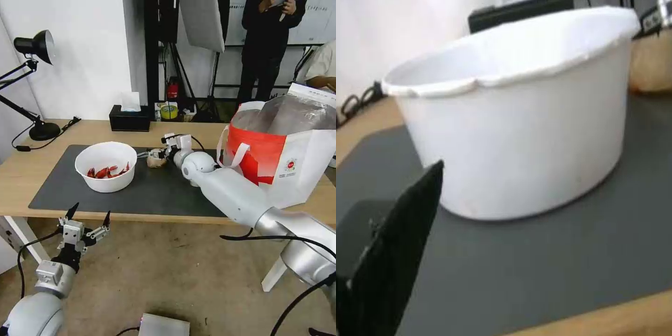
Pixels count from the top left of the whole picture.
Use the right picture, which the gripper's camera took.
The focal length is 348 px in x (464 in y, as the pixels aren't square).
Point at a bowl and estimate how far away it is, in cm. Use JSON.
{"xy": [519, 126], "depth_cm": 23.2}
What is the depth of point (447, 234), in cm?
27.8
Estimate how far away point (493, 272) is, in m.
0.23
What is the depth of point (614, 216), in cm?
25.4
